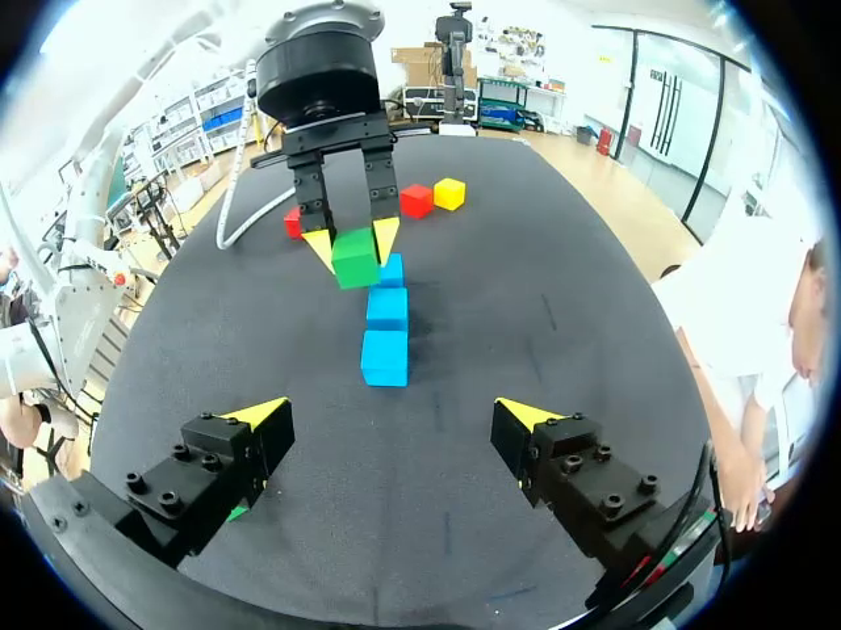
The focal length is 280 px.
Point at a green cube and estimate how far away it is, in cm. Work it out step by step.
Pixel: (355, 263)
Edge pixels: (332, 263), (376, 255)
Apparent size = √((376 - 332)² + (263 - 255)²) = 45 px
True size ≈ 3.1 cm
Distance from the camera = focal length · true size / apparent size = 280 · 3.1 / 45 = 19.3 cm
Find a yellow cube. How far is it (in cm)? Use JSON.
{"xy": [451, 190], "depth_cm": 32.6}
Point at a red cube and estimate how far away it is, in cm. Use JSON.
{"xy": [415, 200], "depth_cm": 31.7}
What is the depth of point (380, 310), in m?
0.208
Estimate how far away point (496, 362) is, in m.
0.205
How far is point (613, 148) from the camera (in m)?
2.814
